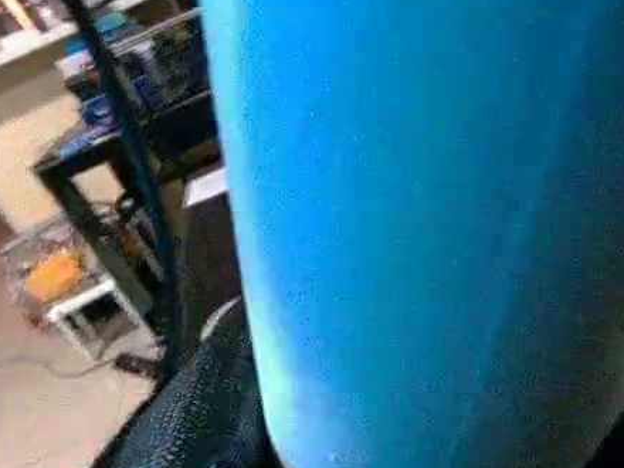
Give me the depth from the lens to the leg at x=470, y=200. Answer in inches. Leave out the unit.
1.5
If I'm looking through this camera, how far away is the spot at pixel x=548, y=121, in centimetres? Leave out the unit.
3.4
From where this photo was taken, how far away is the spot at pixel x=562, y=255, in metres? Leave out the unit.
0.039
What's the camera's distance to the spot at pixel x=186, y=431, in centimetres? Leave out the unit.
6.5
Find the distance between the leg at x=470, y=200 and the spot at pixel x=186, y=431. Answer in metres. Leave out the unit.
0.045
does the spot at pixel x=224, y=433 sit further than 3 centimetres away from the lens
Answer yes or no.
yes
